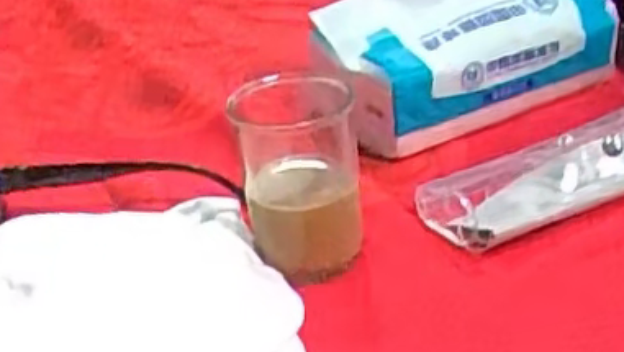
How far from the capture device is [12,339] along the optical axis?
14.46 inches

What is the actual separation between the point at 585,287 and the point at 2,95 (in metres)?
0.454

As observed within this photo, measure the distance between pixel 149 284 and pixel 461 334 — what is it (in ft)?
0.418

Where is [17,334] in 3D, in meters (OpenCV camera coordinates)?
(-0.112, 0.061, 0.369)

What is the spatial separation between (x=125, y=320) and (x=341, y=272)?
0.098 metres

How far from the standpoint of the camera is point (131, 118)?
0.590 m

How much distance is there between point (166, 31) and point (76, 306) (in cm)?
34.4

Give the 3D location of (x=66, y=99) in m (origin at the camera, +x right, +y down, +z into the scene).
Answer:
(-0.157, -0.049, 0.615)

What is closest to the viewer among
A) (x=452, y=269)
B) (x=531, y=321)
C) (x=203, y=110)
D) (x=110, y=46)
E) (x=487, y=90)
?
(x=531, y=321)

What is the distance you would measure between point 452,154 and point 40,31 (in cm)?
38.3

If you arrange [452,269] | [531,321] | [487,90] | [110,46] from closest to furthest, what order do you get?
1. [531,321]
2. [452,269]
3. [487,90]
4. [110,46]

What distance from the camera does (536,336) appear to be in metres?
0.359

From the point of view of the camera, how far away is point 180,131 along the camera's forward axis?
568 mm

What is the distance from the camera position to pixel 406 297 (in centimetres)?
39.2

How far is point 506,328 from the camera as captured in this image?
0.367 metres

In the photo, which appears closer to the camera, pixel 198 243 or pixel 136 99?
pixel 198 243

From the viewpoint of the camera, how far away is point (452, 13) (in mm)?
496

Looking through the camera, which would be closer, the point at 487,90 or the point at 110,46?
the point at 487,90

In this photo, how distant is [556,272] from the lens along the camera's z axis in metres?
0.392

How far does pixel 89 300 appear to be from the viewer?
385 millimetres

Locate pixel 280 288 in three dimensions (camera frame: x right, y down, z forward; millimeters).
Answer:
(-13, 46, 389)

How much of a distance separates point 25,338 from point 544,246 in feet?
0.710
